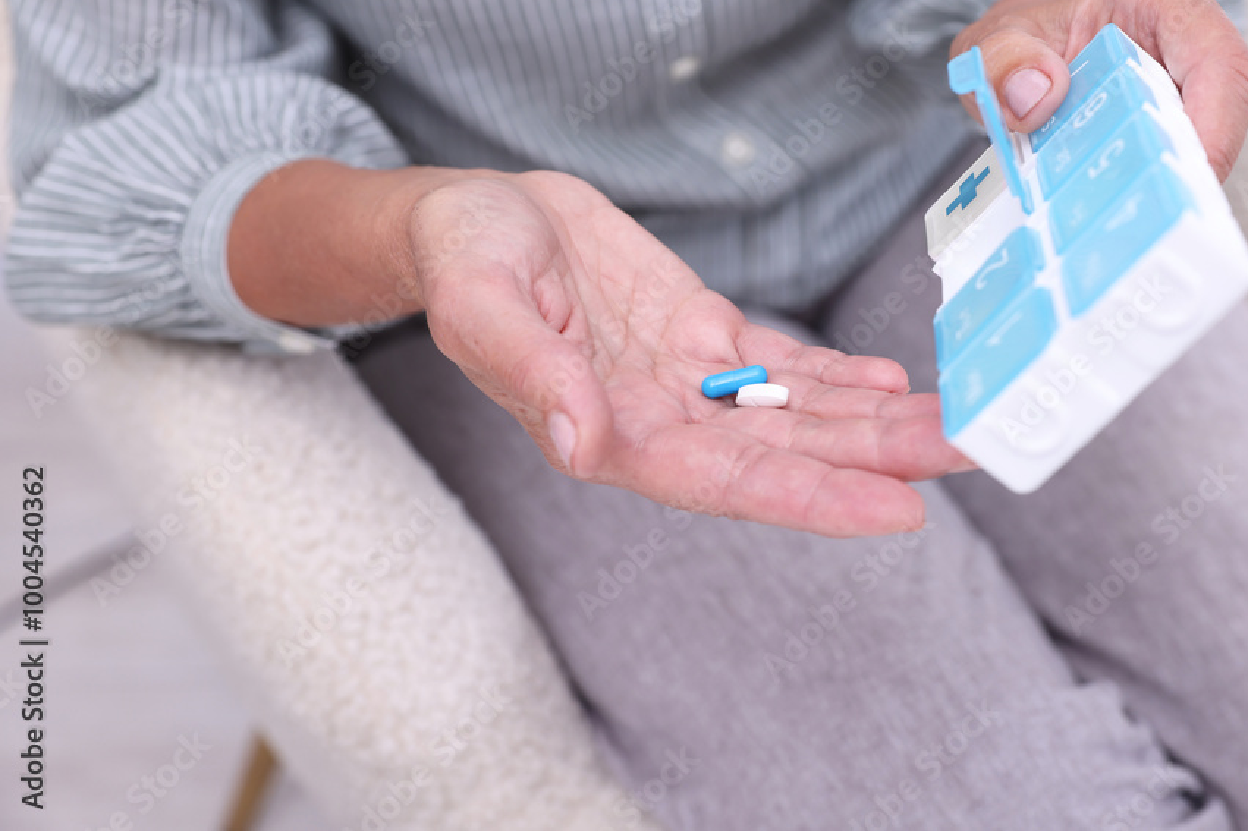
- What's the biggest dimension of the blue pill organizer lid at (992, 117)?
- 0.048 meters
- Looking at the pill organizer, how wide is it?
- 0.079 meters
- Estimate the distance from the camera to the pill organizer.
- 0.377 meters
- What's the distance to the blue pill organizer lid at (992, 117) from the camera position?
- 0.418 meters
